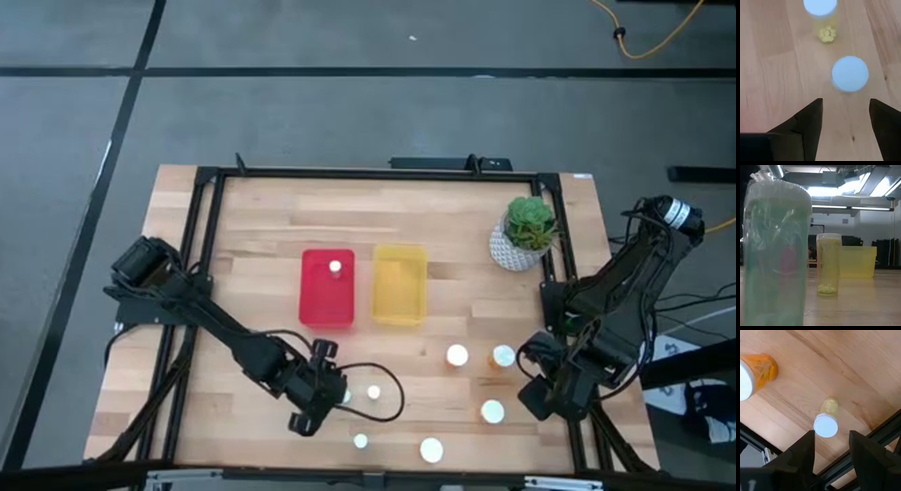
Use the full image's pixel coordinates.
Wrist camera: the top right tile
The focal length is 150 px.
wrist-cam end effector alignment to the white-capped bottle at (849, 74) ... 0.2 cm right, 2.6 cm up.
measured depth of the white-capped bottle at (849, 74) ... 10.3 cm.
